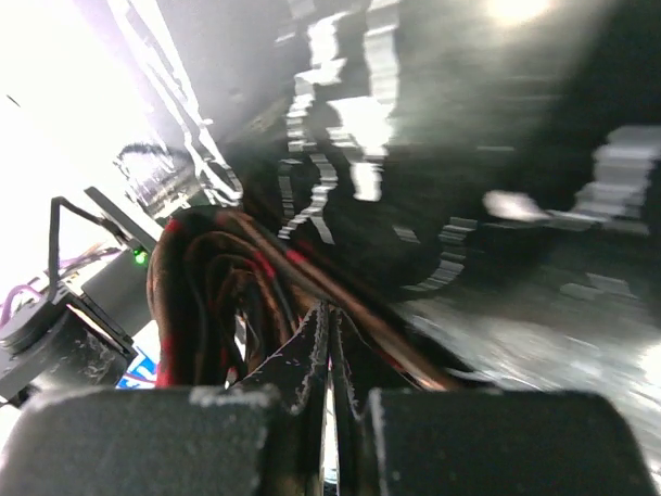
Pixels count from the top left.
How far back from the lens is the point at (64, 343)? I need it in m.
About 0.309 m from the camera.
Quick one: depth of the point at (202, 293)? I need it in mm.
Maybe 156 mm.
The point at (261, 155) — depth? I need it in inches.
Its depth is about 4.6 in.
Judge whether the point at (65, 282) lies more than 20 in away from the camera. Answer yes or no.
no
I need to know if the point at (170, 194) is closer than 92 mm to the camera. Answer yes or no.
no
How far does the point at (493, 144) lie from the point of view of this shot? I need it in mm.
The point at (493, 144) sits about 62 mm away.
